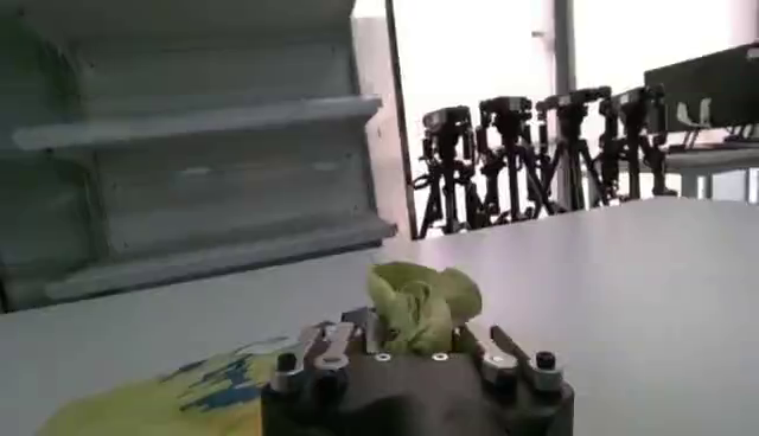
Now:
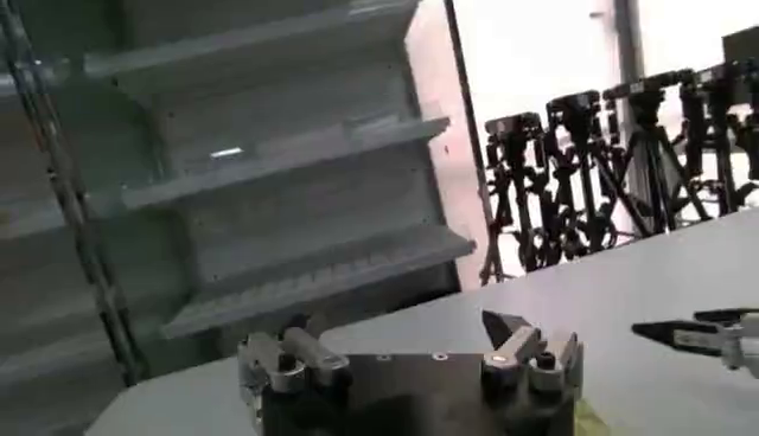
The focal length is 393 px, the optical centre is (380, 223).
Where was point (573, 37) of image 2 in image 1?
[515, 50]
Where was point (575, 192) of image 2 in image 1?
[502, 192]
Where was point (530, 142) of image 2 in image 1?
[461, 136]
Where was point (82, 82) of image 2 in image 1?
out of view
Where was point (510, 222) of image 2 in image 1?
[440, 216]
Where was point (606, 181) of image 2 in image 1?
[533, 188]
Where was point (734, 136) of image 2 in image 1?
[643, 155]
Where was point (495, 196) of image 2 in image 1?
[426, 189]
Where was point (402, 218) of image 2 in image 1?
[334, 203]
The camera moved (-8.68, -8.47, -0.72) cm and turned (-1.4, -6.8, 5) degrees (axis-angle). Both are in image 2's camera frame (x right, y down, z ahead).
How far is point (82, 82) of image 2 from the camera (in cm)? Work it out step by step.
In image 1: out of view, so can't triangulate
Depth ≈ 98.6 cm
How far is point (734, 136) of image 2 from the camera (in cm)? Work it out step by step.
In image 1: (643, 155)
Lens distortion: small
Without the rotation = (643, 155) rotated by (1.4, 6.8, -5) degrees = (710, 111)
Disparity in y = 111 − 136 = -25 px
Pixels from centre = 111 − 223 = -112 px
Depth = (focal length × move down − pixels from centre × move ahead) / disparity = (393 × (-8.47) − (-112) × (-0.72)) / (-25) = (-3328.71 − 80.64) / (-25) = -3409.35 / (-25) = 136.4 cm
